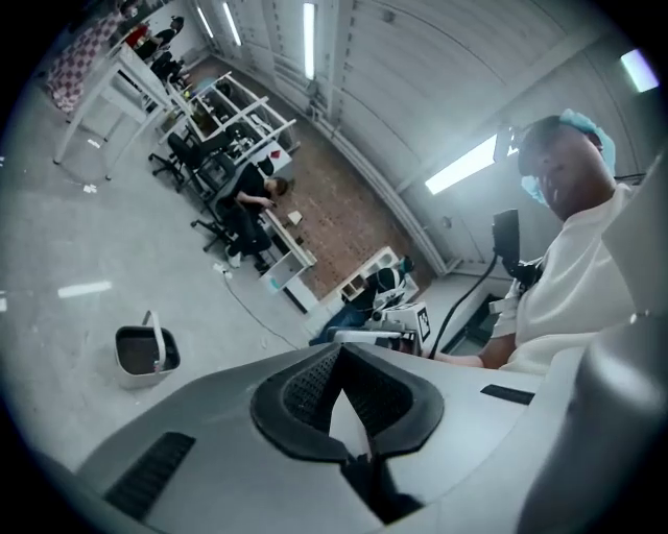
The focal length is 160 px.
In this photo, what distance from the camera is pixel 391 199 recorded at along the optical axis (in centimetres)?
245.1

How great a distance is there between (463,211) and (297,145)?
9.701 ft

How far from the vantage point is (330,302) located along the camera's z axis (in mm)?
2125

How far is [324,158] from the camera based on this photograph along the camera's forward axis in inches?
102.25

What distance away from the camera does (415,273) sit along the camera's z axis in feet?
9.291

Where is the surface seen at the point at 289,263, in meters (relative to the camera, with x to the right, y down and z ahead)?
(-0.675, -0.032, 2.243)

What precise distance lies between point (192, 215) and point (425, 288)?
392.7 centimetres

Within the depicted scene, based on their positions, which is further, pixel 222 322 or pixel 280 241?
pixel 280 241

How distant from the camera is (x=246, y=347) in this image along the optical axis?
105.5cm

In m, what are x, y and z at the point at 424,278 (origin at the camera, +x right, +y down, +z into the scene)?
(1.733, 0.265, 2.853)

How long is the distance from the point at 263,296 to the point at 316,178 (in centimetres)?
217.6

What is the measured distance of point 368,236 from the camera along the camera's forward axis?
107.67 inches

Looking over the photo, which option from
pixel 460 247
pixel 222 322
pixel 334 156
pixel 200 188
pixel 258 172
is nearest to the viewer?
pixel 222 322

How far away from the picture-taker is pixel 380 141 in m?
2.050

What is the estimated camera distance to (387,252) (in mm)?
2462

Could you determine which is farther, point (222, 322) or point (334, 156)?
point (334, 156)

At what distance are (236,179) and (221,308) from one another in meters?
1.916

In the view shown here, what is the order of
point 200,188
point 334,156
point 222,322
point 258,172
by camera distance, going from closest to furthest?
point 222,322, point 258,172, point 200,188, point 334,156

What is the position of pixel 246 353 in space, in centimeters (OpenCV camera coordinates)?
(-67.8, 66.8, 101.6)

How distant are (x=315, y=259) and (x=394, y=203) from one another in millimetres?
1626

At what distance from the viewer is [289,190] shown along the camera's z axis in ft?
8.536

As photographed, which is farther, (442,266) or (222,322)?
(442,266)

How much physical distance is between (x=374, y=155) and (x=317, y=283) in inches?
97.83
